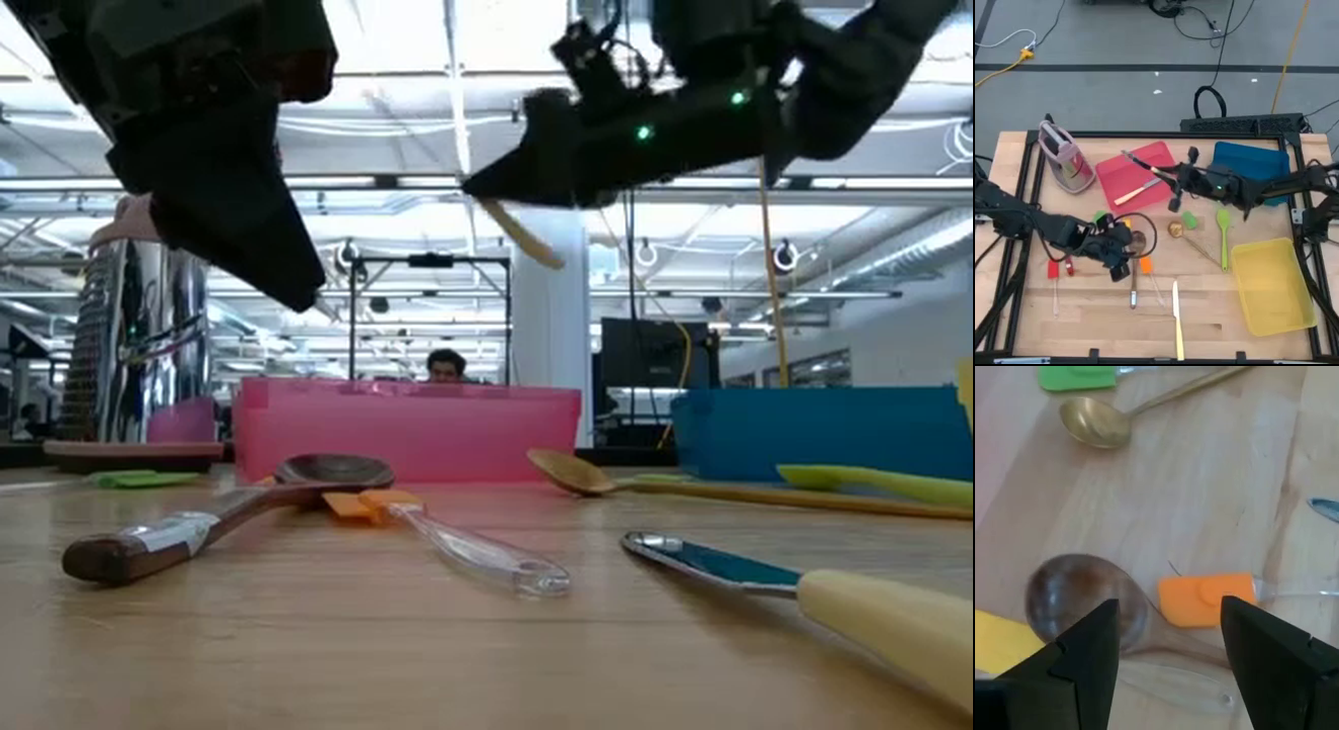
Input: How far does the TCP still need to travel forward to reach the level of the brown spoon located at <1080, 594>? (in m) Tell me briefly.
Output: About 0.07 meters, forward only.
Input: Is the brown spoon located at <1080, 594> left or right of the gripper, and by how much? (in m) Tell me briefly.
Output: 0.04 meters left, approximately.
